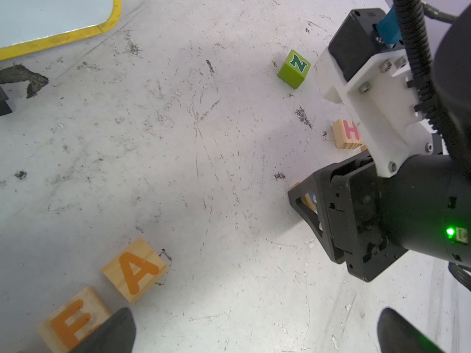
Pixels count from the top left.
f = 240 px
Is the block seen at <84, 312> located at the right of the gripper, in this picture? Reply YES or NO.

NO

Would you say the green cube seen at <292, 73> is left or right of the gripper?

right

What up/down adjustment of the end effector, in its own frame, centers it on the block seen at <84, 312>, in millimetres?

down: 43 millimetres

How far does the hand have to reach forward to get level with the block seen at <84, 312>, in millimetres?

36 millimetres

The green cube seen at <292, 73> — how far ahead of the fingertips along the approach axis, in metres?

0.248 metres

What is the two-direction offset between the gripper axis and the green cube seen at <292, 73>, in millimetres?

right: 39 millimetres, then up: 69 millimetres

